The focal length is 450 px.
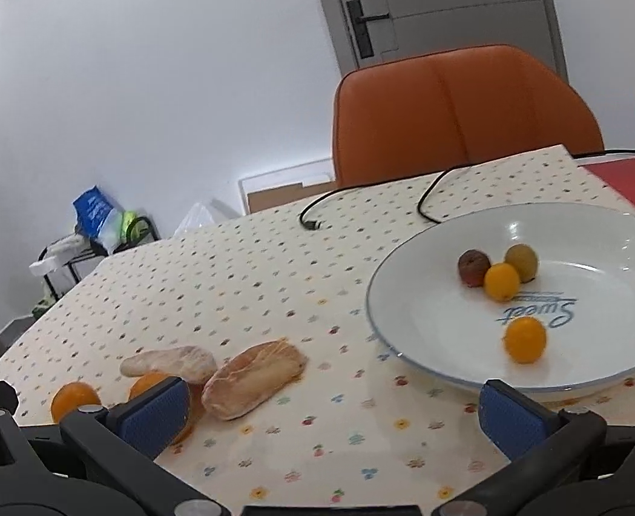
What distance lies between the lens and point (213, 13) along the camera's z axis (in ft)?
5.196

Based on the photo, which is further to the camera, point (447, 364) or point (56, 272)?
point (56, 272)

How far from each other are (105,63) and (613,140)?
2036 mm

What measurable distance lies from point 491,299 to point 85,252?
2056 millimetres

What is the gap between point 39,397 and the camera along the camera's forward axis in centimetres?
33.9

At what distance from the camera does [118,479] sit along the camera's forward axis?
62 millimetres

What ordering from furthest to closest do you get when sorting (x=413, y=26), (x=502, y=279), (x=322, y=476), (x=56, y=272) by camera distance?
1. (x=56, y=272)
2. (x=413, y=26)
3. (x=502, y=279)
4. (x=322, y=476)

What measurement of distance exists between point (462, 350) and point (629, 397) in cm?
10.3

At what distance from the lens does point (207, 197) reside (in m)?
1.927

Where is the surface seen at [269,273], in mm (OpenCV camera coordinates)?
(-47, 15, 436)

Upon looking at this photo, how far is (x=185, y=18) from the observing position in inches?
62.96

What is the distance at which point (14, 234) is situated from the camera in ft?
6.994

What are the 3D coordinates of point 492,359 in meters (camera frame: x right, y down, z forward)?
(0.099, 0.057, 0.238)

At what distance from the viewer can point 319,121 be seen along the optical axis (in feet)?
5.678

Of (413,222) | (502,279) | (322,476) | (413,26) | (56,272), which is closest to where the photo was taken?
(322,476)

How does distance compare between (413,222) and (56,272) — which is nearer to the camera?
(413,222)

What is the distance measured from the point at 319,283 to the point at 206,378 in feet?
0.474

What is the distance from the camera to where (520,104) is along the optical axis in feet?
2.254

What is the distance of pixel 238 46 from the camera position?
1.633 metres

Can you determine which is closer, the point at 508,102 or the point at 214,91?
the point at 508,102

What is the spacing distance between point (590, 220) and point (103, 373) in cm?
41.1

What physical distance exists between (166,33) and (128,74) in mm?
251

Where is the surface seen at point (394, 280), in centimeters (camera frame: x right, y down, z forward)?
(5.0, 1.4, 29.3)
